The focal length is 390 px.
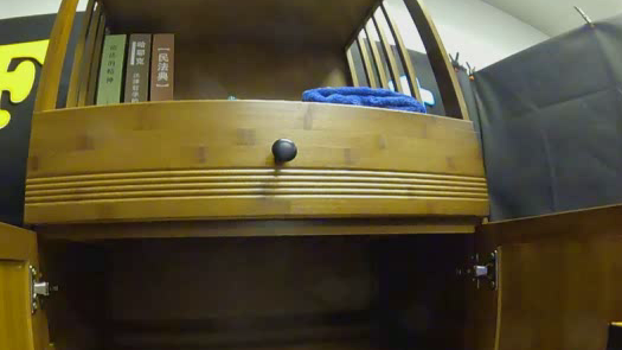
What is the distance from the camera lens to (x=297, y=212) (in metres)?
0.399

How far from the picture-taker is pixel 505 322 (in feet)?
1.278

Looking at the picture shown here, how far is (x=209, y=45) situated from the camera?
877 millimetres

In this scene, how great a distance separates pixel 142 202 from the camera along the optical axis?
1.176ft

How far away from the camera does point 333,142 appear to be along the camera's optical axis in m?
0.441

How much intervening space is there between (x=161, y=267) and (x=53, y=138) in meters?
0.430

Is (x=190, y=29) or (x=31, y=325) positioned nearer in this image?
(x=31, y=325)

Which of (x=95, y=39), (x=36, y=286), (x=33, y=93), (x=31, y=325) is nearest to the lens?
(x=31, y=325)

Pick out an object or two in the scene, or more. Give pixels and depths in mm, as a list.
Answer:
- folded blue cloth (363,97): 577 mm
- wooden shoe cabinet (254,160): 409 mm

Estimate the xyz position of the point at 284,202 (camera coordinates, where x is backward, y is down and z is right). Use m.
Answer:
(-0.401, 0.033, -0.027)

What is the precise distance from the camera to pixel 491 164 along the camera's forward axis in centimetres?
128.7

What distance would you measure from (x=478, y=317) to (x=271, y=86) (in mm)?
712

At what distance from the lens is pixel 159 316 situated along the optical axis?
65.4 centimetres

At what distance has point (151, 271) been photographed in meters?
0.681

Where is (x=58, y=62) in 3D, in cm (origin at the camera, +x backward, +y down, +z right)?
(-42.6, -20.0, -33.1)

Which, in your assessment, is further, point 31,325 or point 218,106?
point 218,106

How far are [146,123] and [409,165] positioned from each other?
0.310 meters

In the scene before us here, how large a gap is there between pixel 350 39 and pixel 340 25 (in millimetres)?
70
